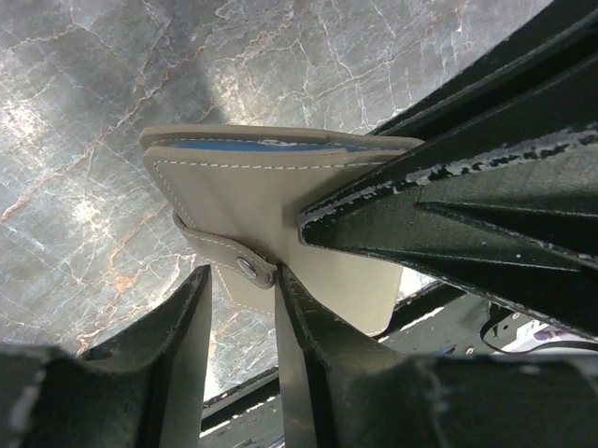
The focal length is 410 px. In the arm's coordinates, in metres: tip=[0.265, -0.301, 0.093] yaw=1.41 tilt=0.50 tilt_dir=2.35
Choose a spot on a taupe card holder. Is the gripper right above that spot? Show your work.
Taupe card holder: pixel (239, 175)
Where the gripper would land: (242, 275)
Error right in the image ~ -0.007 m
Error up in the image ~ 0.048 m
Image right, in the arm's axes = (cos(yaw), sin(yaw)) = (cos(1.41), sin(1.41)) = (0.160, 0.987)
Image up, in the arm's axes = (-sin(yaw), cos(yaw)) = (-0.987, 0.160)
Move = error right * image right + error up * image up = -0.007 * (0.160, 0.987) + 0.048 * (-0.987, 0.160) = (-0.048, 0.001) m
New position = tip + move = (0.265, -0.301) + (-0.048, 0.001) = (0.217, -0.300) m
Distance to move = sqrt((-0.048)**2 + 0.001**2) = 0.048 m
Lined up (within 0.02 m)? 0.048 >= 0.02, so no
